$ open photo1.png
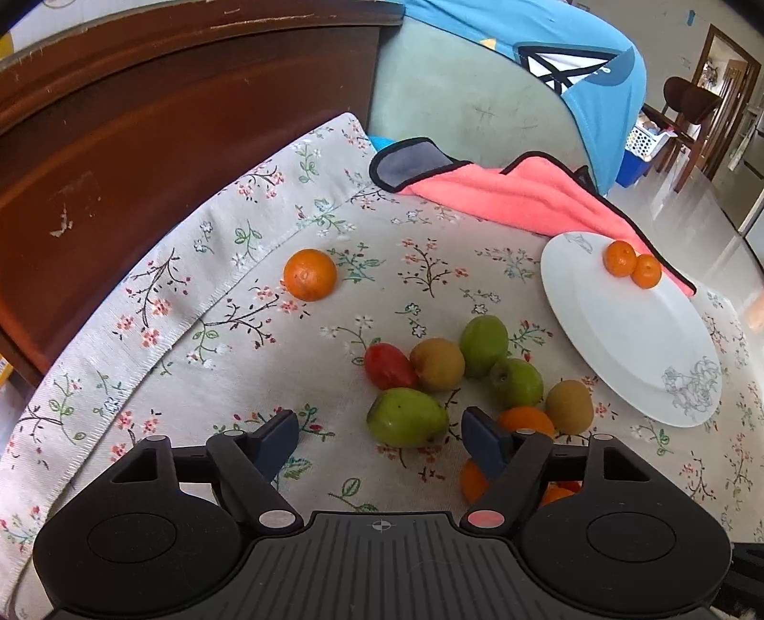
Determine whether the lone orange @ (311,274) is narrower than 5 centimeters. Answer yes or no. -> yes
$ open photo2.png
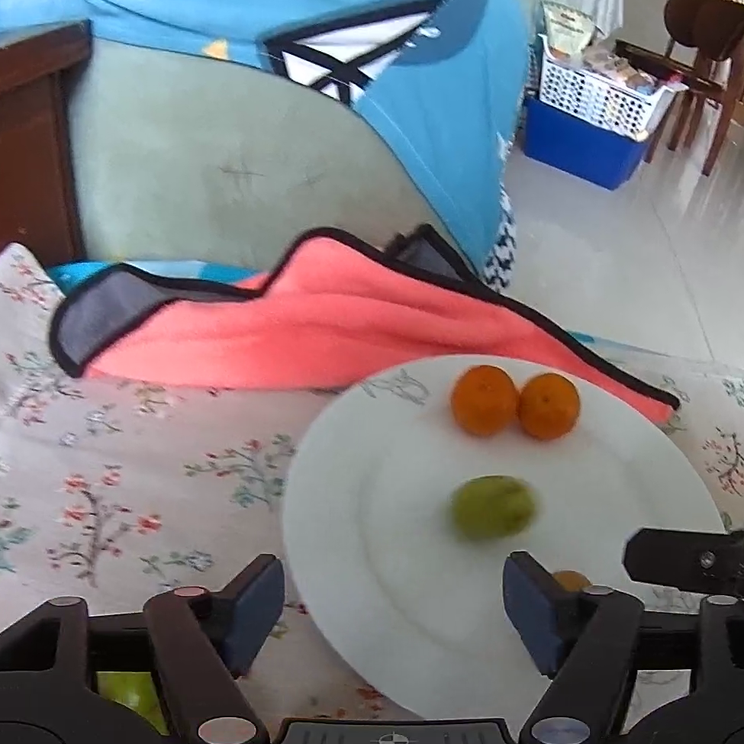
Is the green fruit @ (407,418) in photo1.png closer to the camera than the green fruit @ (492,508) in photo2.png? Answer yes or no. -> yes
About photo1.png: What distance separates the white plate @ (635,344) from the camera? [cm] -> ~22.7 centimeters
